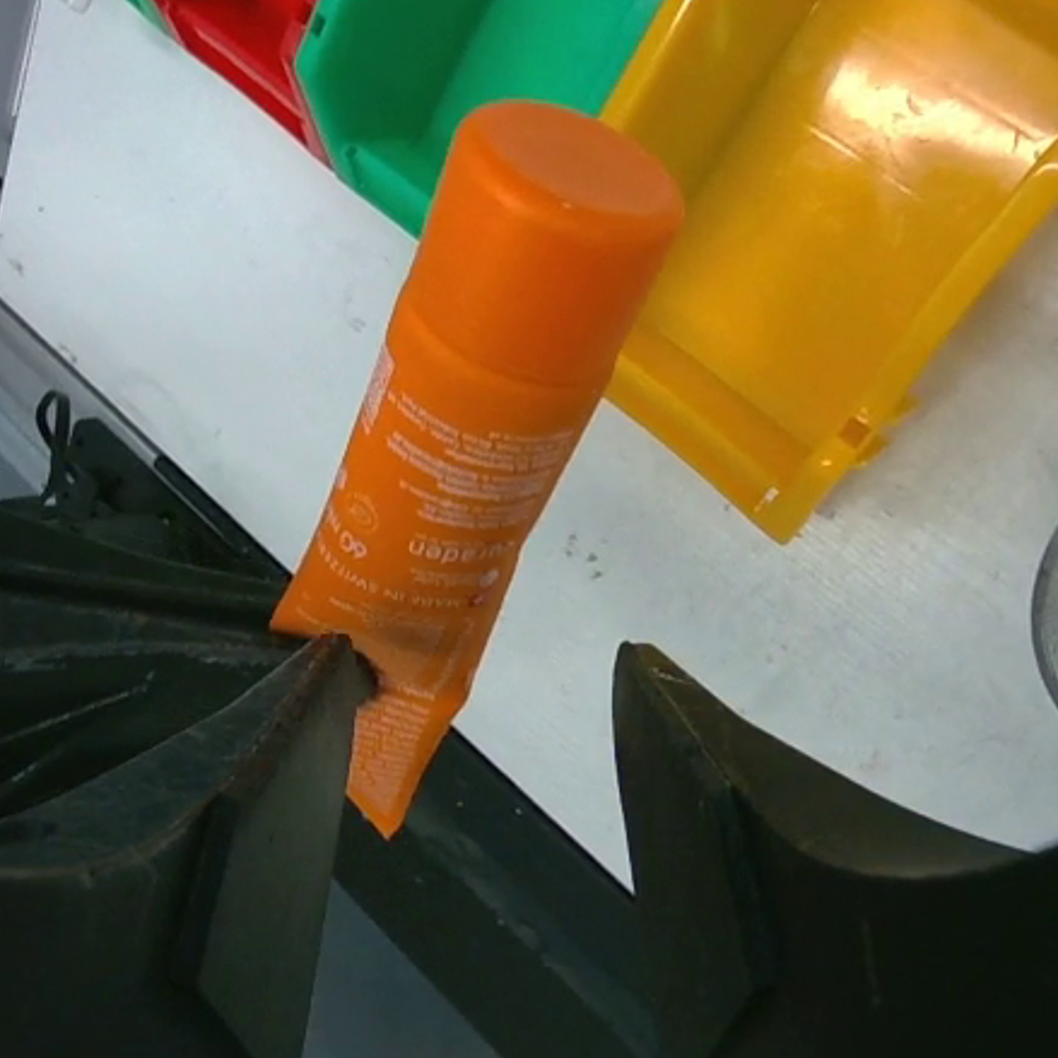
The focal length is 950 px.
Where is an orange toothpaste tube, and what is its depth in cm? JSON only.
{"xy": [555, 218], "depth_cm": 10.0}
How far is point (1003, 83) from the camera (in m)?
0.29
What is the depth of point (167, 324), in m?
0.53
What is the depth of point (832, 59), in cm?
31.4
